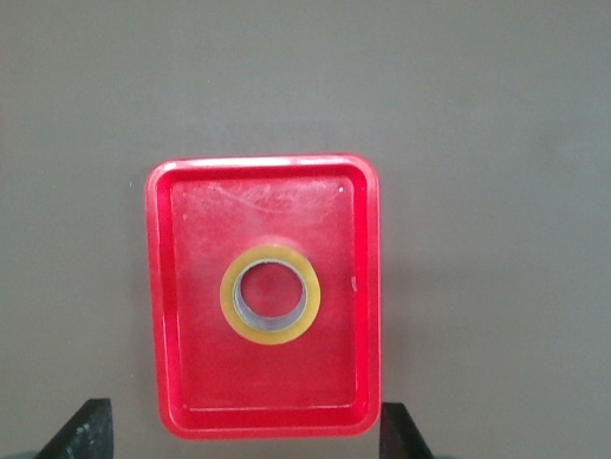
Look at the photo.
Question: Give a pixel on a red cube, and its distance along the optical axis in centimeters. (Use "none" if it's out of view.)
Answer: none

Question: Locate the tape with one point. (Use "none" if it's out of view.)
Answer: (270, 293)

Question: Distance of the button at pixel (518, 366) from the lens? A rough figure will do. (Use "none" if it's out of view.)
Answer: none

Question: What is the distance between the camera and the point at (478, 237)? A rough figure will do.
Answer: 56 centimetres.

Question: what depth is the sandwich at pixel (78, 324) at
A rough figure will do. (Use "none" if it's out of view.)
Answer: none

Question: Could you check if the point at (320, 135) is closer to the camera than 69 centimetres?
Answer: Yes.

